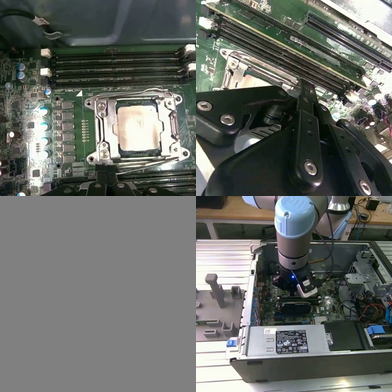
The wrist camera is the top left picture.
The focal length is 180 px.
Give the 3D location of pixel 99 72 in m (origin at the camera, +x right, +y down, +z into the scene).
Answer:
(0.002, -0.027, 0.197)

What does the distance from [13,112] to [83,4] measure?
0.404ft

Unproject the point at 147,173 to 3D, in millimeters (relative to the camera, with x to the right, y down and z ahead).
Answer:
(49, 74, 180)

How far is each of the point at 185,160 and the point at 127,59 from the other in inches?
4.78

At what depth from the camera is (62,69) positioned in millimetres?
197

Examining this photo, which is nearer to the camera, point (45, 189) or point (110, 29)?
point (45, 189)

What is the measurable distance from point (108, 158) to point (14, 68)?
5.40 inches

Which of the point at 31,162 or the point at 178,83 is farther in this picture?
the point at 178,83

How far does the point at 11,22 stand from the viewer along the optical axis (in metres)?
0.159

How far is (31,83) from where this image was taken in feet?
0.636

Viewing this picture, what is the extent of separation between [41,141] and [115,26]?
0.132 metres

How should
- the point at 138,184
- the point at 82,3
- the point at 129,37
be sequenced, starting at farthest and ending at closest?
the point at 129,37 > the point at 138,184 > the point at 82,3

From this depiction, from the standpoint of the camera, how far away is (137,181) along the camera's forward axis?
0.177 m

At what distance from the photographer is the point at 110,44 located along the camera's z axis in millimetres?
207

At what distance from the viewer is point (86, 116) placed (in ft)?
0.624

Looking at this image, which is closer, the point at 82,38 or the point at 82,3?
the point at 82,3

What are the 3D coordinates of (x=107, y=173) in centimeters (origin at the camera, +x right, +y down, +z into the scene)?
(0.7, 6.0, 14.5)

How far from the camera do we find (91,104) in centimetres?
19.1

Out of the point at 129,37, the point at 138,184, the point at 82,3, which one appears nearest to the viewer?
the point at 82,3

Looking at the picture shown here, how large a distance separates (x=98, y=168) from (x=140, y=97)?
0.082m

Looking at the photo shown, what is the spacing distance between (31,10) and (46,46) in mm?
55

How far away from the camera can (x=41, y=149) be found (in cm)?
18.0

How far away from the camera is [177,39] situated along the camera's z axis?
0.205 metres
